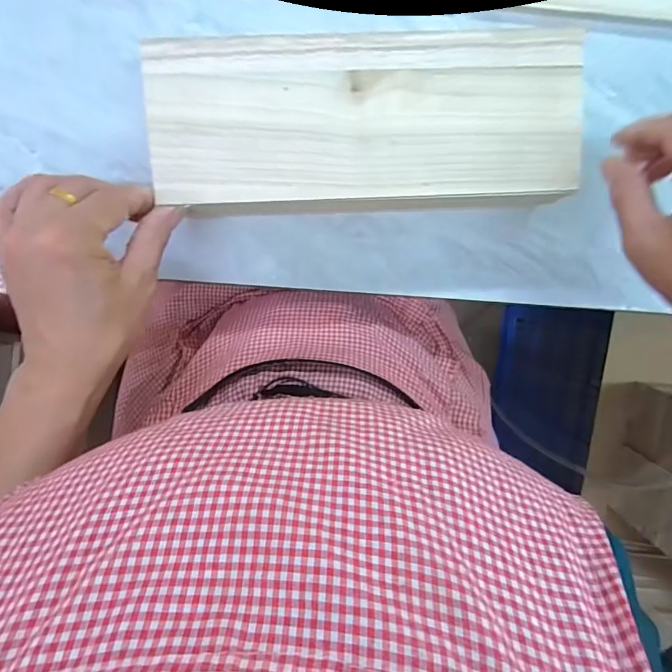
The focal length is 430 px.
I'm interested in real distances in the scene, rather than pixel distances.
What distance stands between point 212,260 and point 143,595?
25.7 centimetres

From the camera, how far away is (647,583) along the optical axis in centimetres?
57.1

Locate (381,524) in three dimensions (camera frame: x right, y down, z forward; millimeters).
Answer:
(15, 64, 145)

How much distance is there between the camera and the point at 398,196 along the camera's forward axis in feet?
0.941

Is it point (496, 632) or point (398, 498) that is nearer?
point (496, 632)

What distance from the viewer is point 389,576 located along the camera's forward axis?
5.26 inches

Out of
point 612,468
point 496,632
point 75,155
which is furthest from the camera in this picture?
point 612,468

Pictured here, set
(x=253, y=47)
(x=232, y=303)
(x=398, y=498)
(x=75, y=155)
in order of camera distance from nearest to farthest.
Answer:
1. (x=398, y=498)
2. (x=253, y=47)
3. (x=75, y=155)
4. (x=232, y=303)

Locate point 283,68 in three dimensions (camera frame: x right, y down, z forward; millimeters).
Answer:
(-33, -168, 270)

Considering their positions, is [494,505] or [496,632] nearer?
[496,632]

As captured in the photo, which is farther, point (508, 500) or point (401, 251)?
point (401, 251)

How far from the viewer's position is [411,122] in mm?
277

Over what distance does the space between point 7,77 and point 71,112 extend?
1.99 inches

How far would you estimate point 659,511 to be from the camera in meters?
0.595

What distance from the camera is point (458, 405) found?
37.2 cm

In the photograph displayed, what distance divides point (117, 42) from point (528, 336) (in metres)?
0.897

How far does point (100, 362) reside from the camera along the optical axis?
0.248m

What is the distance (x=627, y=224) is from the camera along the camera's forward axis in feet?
0.846

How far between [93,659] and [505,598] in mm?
123

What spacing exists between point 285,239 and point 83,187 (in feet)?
0.470

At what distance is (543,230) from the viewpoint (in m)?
0.350

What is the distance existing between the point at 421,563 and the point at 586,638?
2.22 inches

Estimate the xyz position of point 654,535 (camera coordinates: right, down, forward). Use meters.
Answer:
(0.441, 0.276, 0.593)
